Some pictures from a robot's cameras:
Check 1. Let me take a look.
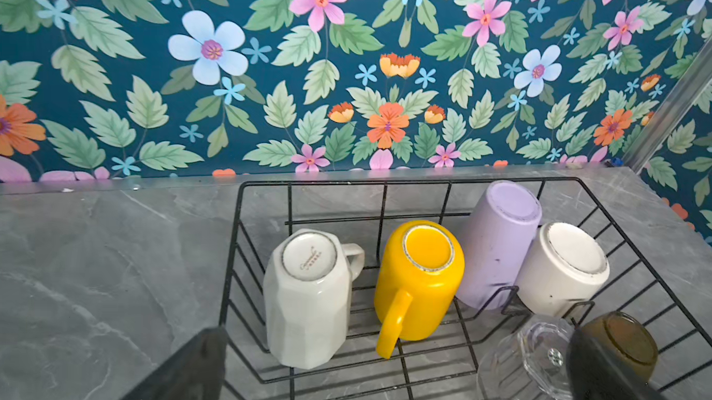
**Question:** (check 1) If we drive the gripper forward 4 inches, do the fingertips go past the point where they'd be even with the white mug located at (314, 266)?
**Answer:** No

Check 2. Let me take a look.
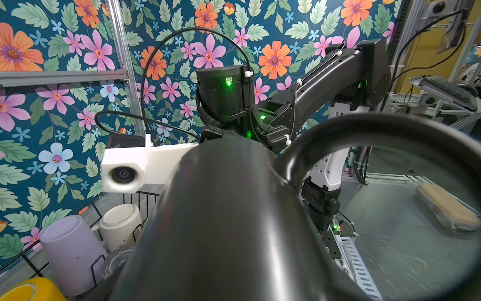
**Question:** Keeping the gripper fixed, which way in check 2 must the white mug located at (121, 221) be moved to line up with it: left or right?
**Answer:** Right

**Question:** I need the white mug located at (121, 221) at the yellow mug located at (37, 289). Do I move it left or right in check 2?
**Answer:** Left

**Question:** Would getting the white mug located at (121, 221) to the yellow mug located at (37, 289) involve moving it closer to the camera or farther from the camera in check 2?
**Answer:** Closer

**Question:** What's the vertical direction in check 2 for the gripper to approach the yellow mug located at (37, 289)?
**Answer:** Down

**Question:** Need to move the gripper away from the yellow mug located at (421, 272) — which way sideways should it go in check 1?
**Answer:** Left

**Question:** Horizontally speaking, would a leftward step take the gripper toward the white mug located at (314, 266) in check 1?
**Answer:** Yes

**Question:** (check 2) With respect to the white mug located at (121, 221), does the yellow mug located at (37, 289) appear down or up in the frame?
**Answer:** Down

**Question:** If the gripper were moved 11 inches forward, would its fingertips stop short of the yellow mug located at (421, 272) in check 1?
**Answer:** No

